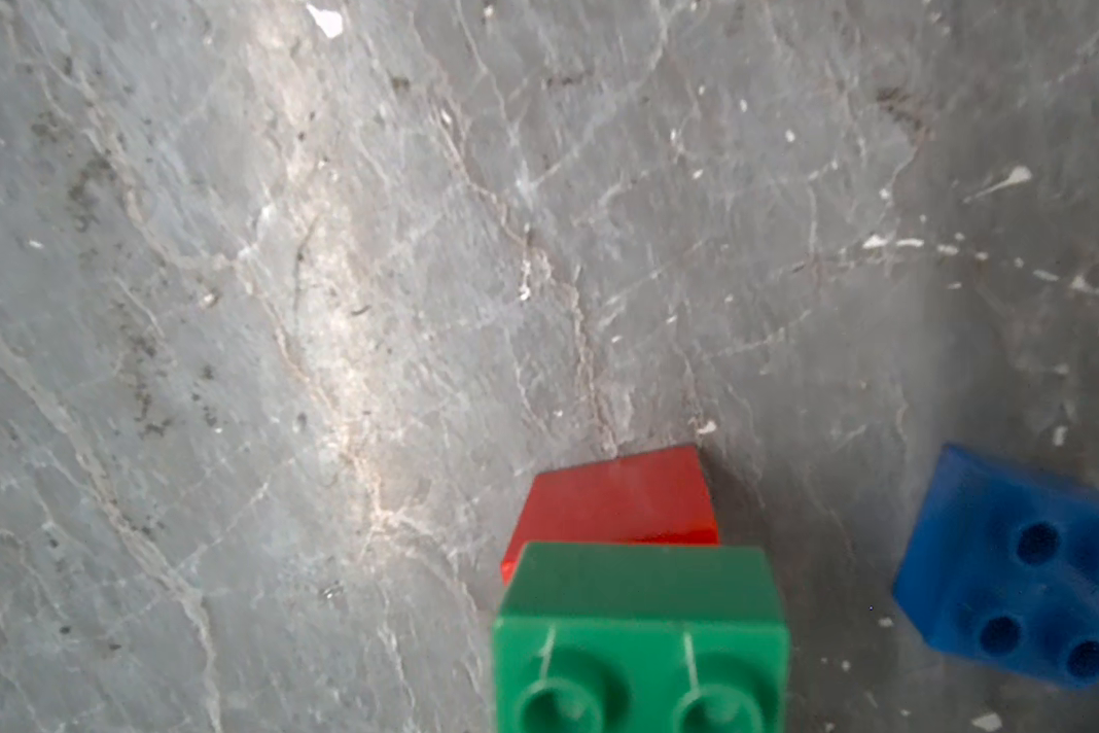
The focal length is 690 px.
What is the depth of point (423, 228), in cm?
12.6
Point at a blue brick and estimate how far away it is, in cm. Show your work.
Location: (1030, 560)
Edges: (992, 664), (1059, 478)
Apparent size = sqrt((1059 - 992)**2 + (664 - 478)**2) = 198 px
Physical size ~ 3.2 cm
Distance from the camera = focal length * physical size / apparent size = 690 * 3.2 / 198 = 11.2 cm
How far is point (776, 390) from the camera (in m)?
0.13
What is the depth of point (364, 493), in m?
0.14
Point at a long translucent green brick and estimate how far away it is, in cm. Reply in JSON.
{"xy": [639, 637], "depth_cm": 6.8}
